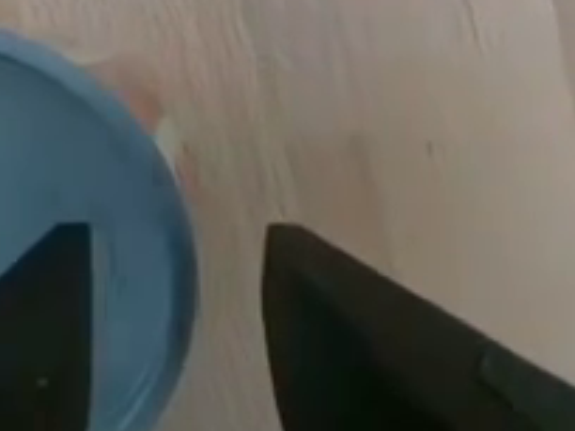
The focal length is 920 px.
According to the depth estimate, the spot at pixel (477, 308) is 220 mm from the camera.
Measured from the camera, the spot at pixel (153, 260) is 111 mm away.
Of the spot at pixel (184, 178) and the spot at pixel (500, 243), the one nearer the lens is the spot at pixel (184, 178).
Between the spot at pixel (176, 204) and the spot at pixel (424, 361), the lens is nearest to the spot at pixel (424, 361).
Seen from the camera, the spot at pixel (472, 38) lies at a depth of 211 mm.
